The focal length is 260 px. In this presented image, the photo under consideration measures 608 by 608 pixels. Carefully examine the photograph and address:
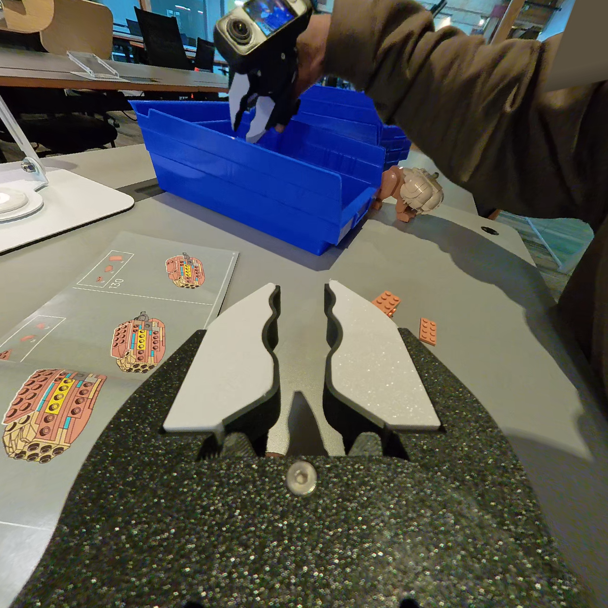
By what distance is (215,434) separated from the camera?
62 mm

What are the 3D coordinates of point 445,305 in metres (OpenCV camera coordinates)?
(0.167, 0.002, 0.301)

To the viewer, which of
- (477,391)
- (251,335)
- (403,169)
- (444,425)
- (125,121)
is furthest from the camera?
(125,121)

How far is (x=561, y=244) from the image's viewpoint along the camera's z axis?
2.951 meters

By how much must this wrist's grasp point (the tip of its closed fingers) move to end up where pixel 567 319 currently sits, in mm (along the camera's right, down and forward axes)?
(332, 29, 175)

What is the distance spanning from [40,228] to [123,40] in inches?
255.40

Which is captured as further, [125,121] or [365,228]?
[125,121]

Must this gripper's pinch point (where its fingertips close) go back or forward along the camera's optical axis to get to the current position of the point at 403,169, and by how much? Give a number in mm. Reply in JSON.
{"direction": "forward", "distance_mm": 299}

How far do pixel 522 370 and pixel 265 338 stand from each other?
27.8cm

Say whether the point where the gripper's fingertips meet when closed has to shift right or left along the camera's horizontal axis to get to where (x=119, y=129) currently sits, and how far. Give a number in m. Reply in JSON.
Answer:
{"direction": "left", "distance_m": 2.269}

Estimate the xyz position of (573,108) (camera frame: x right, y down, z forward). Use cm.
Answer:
(29.5, -21.4, 27.9)

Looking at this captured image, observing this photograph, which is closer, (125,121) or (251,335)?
(251,335)

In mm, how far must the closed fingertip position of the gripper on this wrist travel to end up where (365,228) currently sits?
310

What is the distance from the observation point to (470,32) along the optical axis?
4.826 meters

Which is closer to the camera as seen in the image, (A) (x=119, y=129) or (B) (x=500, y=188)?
(B) (x=500, y=188)

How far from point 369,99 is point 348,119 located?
0.059 metres

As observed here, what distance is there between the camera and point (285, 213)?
304mm

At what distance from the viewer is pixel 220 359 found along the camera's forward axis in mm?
82

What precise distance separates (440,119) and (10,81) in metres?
1.653

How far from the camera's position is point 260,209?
0.320 metres

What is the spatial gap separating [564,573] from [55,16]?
2.117 meters

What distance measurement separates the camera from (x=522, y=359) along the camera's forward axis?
259mm

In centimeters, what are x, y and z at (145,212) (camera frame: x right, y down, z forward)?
(-20.3, -11.7, 32.6)

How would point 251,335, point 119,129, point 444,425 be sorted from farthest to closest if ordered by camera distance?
point 119,129 → point 251,335 → point 444,425

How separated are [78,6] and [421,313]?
6.721ft

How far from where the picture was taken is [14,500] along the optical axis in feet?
0.314

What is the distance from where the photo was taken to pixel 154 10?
15.215ft
